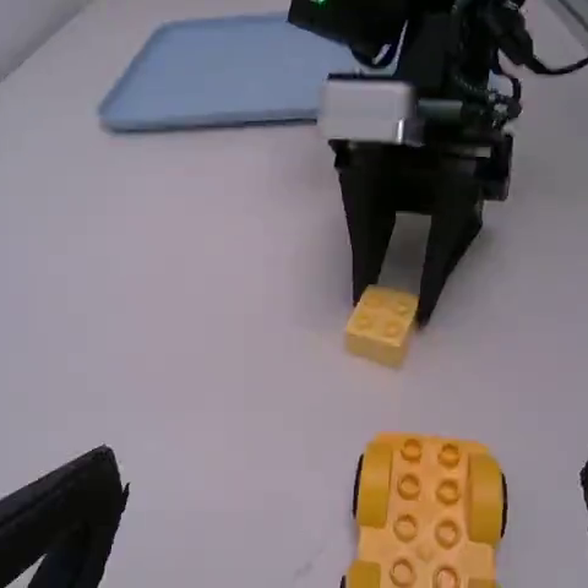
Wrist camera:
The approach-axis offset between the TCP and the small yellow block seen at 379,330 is 153 mm.
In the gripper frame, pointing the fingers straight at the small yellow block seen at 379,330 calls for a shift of 14 mm to the right and 55 mm down.
